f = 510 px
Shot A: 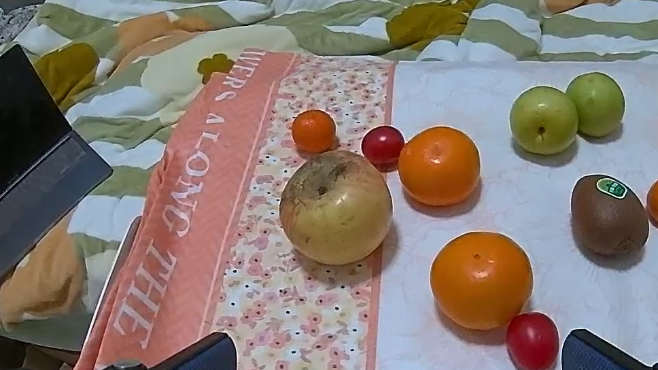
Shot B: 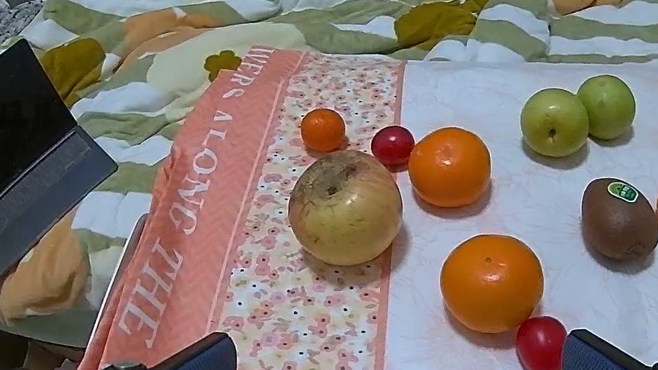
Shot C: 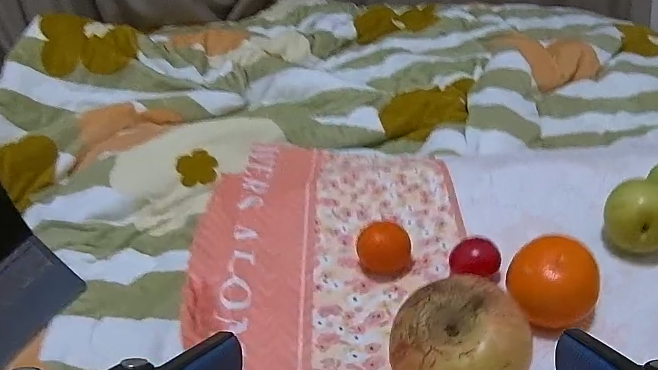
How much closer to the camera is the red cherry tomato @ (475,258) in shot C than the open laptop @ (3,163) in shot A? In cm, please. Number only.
38.2
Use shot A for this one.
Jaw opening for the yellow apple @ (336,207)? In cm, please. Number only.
7.0
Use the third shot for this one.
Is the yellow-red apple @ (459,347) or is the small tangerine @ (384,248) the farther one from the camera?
small tangerine
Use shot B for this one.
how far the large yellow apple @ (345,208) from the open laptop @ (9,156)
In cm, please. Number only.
78.7
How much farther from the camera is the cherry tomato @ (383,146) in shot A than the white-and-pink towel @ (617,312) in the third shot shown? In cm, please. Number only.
7.7
